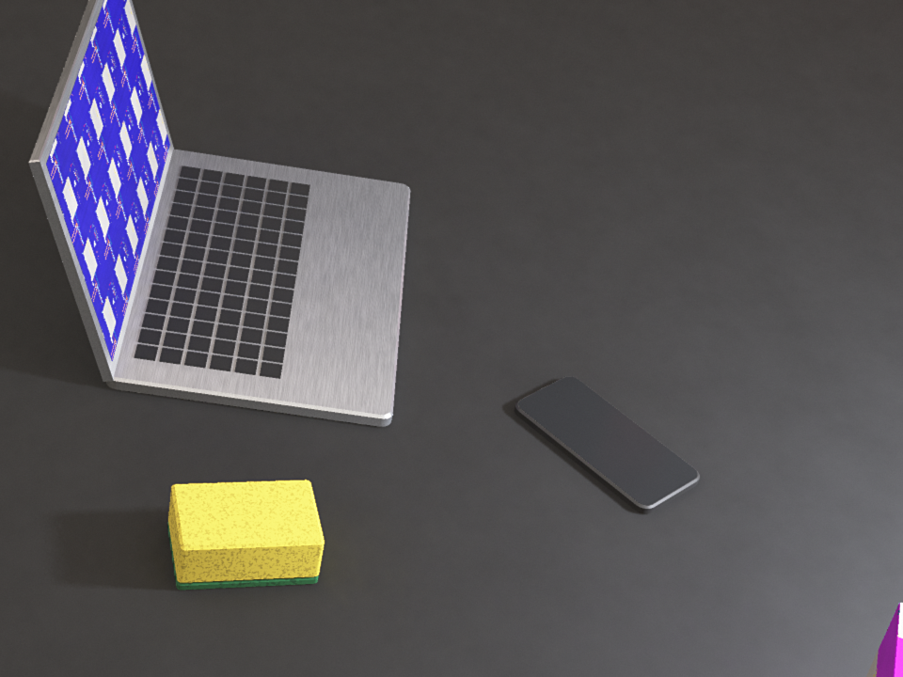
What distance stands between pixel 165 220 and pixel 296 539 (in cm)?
40.4

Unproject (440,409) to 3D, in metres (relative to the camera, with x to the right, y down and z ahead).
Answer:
(-0.008, 0.055, 1.464)

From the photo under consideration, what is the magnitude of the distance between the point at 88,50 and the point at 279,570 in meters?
0.43

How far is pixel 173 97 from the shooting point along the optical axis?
174.6 cm

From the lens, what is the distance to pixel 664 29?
200.2 cm

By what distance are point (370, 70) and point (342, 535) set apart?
637mm

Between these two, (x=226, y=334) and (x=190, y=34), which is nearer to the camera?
(x=226, y=334)

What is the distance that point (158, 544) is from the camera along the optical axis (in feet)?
4.28

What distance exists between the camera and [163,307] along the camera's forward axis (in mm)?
1486

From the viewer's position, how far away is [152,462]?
1367mm

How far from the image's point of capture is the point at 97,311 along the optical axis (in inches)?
54.66

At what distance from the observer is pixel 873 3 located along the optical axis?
2.13 metres

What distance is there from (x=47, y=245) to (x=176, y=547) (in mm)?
374

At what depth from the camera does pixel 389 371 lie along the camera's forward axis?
4.824 ft

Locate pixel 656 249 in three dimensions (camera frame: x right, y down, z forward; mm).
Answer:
(180, -78, 1681)

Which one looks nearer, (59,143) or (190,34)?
(59,143)
